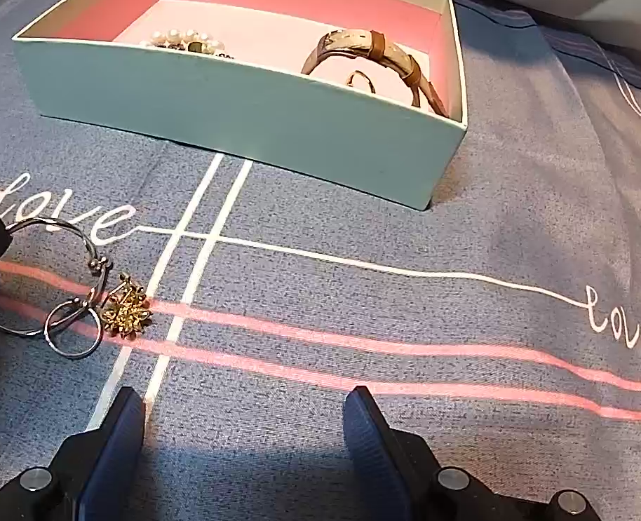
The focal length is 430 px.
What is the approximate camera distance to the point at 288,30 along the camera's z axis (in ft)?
0.821

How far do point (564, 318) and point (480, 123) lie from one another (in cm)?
11.8

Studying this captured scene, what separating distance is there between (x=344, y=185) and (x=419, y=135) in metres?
0.043

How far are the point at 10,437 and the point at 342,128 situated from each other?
15.6 centimetres

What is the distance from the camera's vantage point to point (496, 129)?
22.0cm

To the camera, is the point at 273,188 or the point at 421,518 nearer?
the point at 421,518

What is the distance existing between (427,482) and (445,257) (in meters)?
0.100

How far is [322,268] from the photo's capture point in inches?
6.01

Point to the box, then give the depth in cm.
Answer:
[242, 110], 16.1 cm

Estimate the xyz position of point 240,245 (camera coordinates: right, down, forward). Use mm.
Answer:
(-29, -5, 153)

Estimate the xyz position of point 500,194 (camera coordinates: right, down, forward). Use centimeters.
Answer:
(8.5, -3.1, 18.9)

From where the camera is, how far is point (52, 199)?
0.485ft

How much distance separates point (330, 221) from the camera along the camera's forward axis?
0.167 meters

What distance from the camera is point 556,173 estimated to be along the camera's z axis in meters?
0.205

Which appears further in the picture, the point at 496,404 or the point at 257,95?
the point at 257,95

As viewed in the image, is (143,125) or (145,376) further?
(143,125)

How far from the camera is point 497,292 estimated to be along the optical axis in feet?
0.510

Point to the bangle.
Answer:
[74,233]

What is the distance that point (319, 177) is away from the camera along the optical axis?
182 mm
